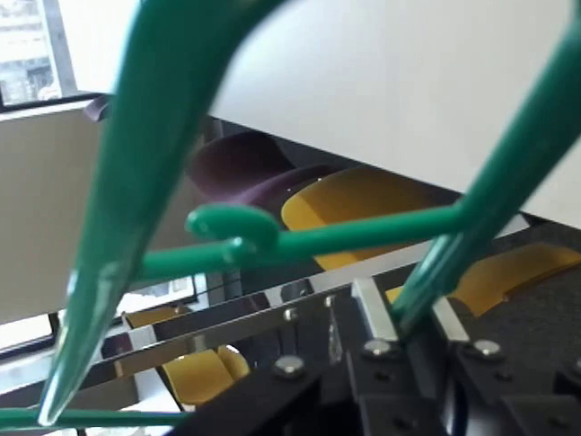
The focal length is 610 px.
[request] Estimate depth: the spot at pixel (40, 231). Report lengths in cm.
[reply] Around 348.0 cm.
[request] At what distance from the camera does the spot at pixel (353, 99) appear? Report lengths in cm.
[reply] Around 88.5 cm.
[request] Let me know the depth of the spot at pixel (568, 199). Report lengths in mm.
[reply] Around 592 mm.
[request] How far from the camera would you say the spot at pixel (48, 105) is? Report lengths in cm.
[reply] Around 352.6 cm.
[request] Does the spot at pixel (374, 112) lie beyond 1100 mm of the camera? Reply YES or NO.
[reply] NO.
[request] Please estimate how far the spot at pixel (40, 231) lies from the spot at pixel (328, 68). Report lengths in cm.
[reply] Around 296.7 cm.
